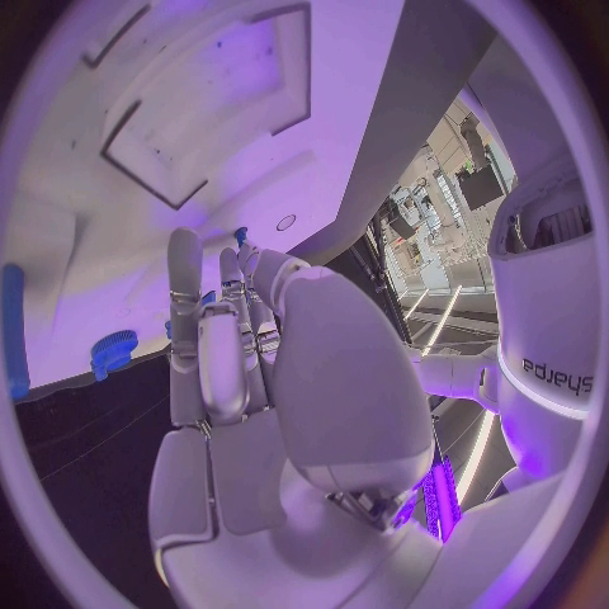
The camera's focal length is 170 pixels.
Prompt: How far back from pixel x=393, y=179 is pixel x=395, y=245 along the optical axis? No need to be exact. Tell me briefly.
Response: From the viewpoint, pixel x=395, y=245 is farther than pixel x=393, y=179 by approximately 2.77 m.

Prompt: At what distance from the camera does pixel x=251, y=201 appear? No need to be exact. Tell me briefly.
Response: Pixel x=251, y=201 has a depth from the camera of 0.11 m.

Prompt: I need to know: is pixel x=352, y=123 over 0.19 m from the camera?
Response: nope

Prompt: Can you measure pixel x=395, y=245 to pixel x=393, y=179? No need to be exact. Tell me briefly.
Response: A string stretched from pixel x=395, y=245 to pixel x=393, y=179 would measure 3.36 m.

